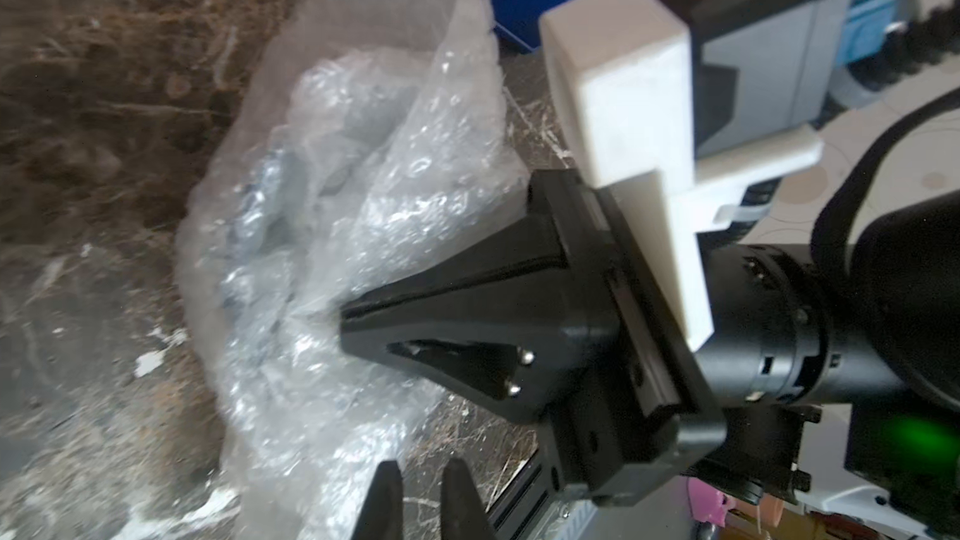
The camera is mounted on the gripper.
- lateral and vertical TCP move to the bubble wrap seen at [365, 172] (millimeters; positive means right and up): (-16, 51)
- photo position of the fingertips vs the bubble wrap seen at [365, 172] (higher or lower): lower
